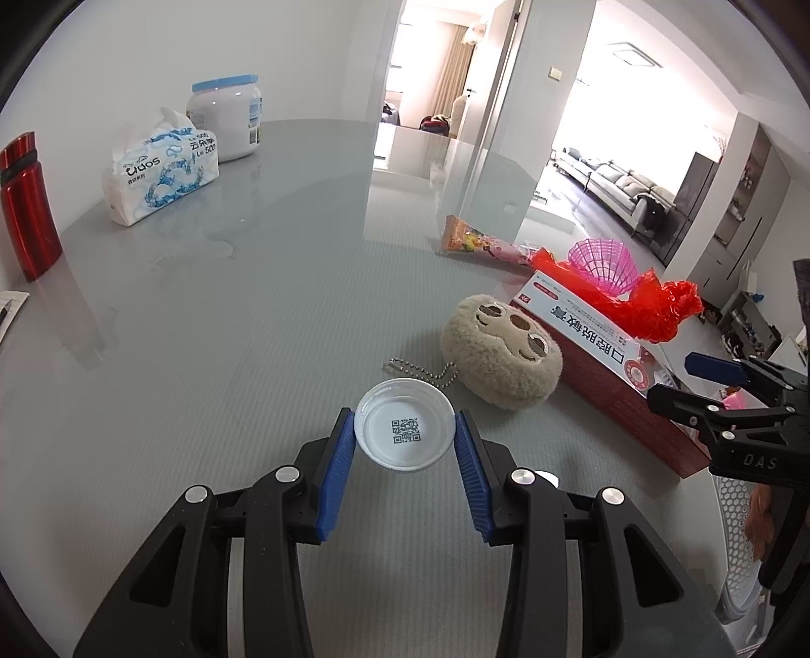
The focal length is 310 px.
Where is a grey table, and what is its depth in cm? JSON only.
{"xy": [202, 329], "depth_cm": 17.7}
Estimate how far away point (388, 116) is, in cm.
316.2
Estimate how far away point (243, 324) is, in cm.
18.8
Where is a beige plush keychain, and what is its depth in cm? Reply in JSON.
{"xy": [501, 349], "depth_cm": 15.5}
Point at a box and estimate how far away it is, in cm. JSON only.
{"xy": [597, 334], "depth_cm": 18.4}
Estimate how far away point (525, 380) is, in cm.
15.2
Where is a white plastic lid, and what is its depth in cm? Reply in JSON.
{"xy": [403, 430], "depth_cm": 12.2}
